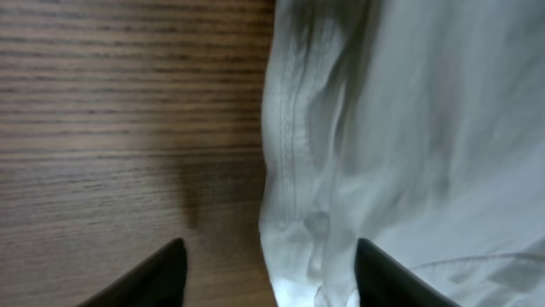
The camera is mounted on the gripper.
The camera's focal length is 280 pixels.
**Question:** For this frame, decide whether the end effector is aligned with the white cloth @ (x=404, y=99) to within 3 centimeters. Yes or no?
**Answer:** no

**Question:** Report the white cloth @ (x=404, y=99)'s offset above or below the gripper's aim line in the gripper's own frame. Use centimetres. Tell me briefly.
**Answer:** Shift 5.1 centimeters up.

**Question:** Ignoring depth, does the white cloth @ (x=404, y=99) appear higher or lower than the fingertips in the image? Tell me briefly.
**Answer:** The white cloth @ (x=404, y=99) is higher in the image.

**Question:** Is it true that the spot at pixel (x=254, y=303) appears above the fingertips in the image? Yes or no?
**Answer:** No.

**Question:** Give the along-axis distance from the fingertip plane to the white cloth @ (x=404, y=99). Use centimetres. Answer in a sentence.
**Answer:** The remaining forward travel before the fingers are even with the white cloth @ (x=404, y=99) is 1.0 centimeters.

